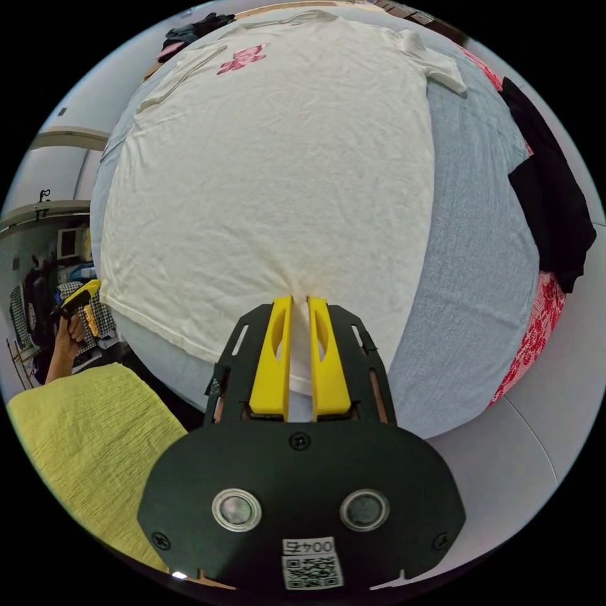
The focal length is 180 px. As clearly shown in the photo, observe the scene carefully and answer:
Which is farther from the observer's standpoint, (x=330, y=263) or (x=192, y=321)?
(x=192, y=321)

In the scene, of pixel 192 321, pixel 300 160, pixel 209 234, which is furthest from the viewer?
pixel 192 321

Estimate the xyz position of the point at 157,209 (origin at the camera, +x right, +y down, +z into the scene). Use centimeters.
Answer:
(-26.0, -17.5, 21.9)

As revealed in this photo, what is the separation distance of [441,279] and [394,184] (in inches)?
5.35

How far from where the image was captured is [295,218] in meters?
0.199

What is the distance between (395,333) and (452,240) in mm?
149

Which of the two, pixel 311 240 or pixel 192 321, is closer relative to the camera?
pixel 311 240

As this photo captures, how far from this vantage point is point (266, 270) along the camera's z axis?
222 millimetres

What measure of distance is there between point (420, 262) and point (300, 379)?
0.234m

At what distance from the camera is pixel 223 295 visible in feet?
0.790

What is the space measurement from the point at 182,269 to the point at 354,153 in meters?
0.299

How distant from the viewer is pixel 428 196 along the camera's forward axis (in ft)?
0.531

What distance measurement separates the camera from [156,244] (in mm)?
237

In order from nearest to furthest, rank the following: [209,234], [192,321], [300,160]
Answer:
[300,160]
[209,234]
[192,321]

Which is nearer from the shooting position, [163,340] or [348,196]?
[348,196]

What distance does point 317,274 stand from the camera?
0.214 meters

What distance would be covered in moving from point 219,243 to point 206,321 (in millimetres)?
123

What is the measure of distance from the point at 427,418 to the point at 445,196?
1.240 feet

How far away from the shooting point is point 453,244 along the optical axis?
17.6 centimetres

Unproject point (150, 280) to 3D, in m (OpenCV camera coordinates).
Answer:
(-0.292, -0.054, 0.258)

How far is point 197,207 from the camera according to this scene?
8.28 inches

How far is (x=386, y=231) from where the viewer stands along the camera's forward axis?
0.186 meters

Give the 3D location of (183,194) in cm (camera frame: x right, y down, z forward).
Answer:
(-19.1, -18.0, 20.7)
